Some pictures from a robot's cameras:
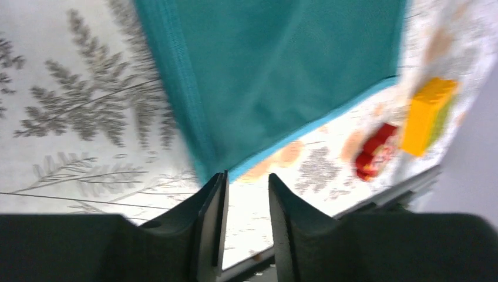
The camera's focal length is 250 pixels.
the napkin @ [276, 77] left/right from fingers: 2cm to the right
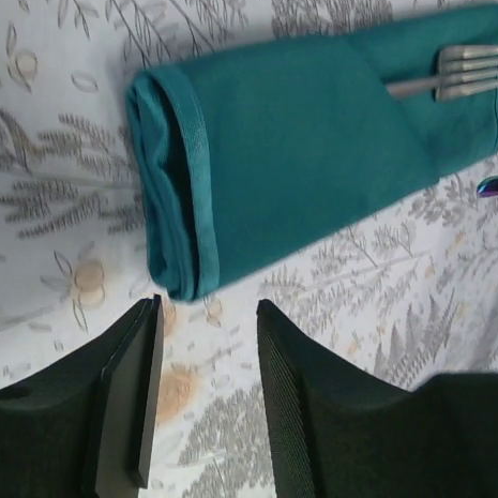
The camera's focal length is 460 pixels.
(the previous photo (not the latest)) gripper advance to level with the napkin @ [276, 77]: 6cm
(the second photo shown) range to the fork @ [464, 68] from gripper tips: 19cm
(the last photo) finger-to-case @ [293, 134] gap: 7cm
